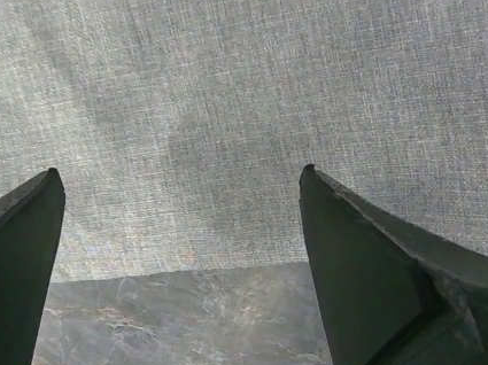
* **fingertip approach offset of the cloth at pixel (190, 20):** 7 cm.
